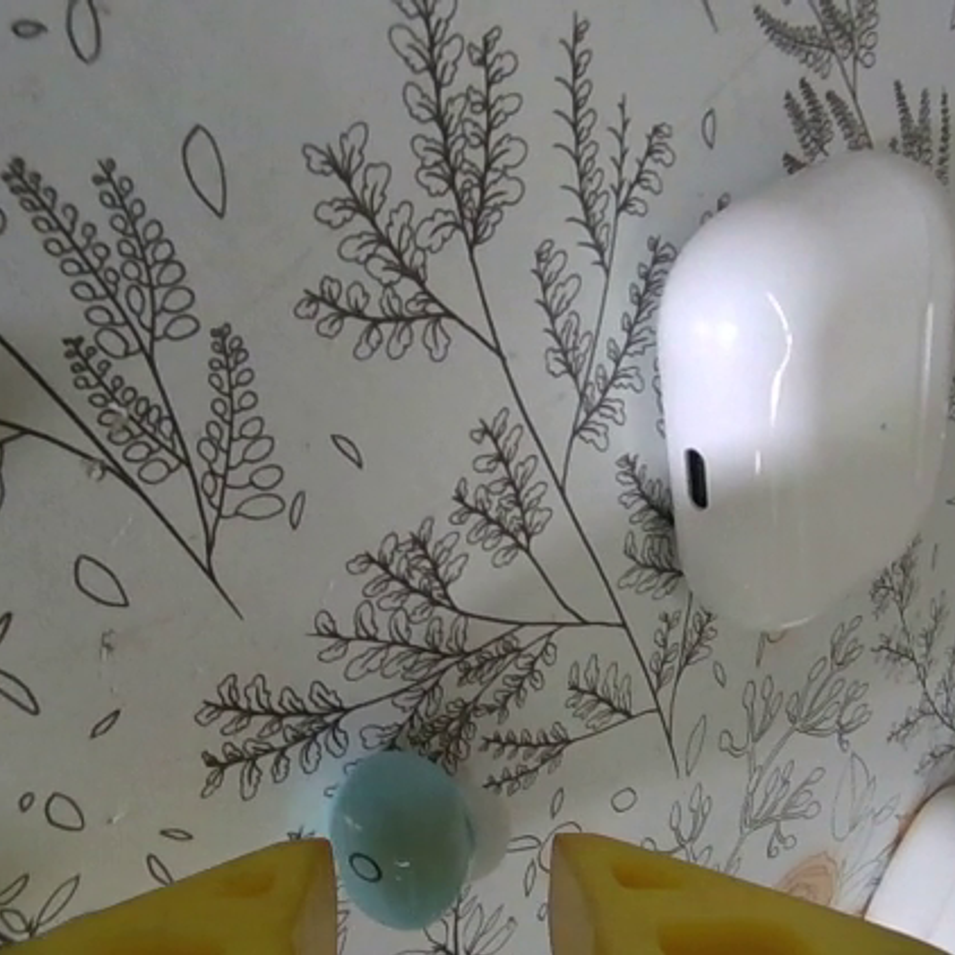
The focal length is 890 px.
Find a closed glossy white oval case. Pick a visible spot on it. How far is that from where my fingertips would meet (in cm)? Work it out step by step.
Where the fingertips would meet: pixel (445, 879), depth: about 9.3 cm
Closed glossy white oval case: pixel (806, 385), depth: about 10.0 cm
Forward = object depth - fingertip depth = 10.0 - 9.3 = 0.7 cm
Right of the fingertips: about 4.1 cm
Down from the fingertips: about -5.3 cm
Distance = sqrt(forward^2 + right^2 + down^2) = sqrt(0.7^2 + 4.1^2 + (-5.3)^2) = 6.7 cm
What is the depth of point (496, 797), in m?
0.123
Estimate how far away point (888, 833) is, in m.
0.219
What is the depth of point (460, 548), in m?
0.104
